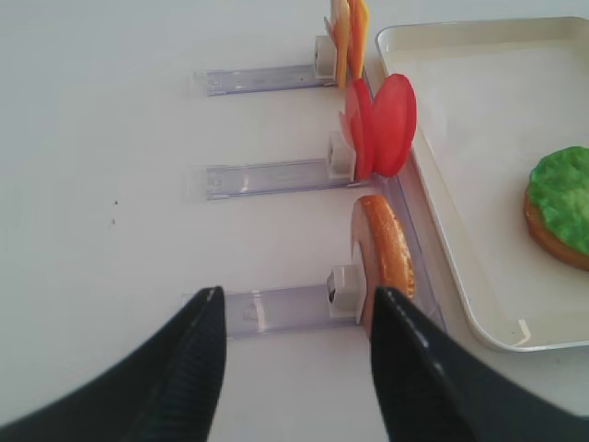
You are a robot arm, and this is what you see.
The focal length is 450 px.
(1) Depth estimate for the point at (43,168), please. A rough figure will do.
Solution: 16 in.
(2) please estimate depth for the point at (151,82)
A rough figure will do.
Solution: 19 in.
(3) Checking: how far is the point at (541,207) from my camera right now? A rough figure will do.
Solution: 14 in.
